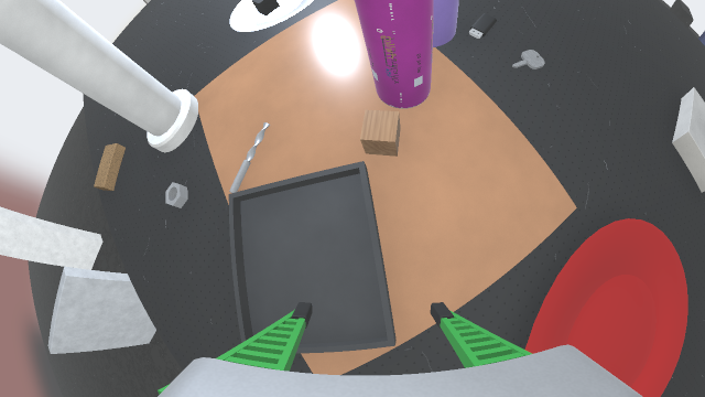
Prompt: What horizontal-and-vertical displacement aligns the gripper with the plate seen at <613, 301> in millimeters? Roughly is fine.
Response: Right: 225 millimeters and down: 32 millimeters.

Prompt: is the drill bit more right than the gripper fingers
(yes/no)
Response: No.

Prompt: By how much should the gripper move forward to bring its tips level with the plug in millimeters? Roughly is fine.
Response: 109 millimeters.

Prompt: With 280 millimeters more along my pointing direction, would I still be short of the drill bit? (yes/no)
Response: No.

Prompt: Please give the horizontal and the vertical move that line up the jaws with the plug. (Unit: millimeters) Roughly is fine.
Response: Right: 138 millimeters and up: 257 millimeters.

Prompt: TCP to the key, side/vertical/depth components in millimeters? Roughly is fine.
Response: Right: 183 millimeters, up: 211 millimeters and forward: 91 millimeters.

